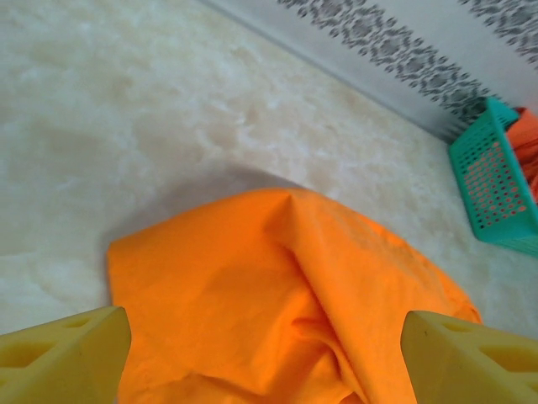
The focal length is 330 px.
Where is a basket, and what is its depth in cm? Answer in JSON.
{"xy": [501, 208], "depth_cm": 50.5}
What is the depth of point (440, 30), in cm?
49.1
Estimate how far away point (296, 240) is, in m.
0.261
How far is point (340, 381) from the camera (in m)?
0.257
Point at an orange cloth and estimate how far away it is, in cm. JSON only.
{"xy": [264, 296], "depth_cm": 26.5}
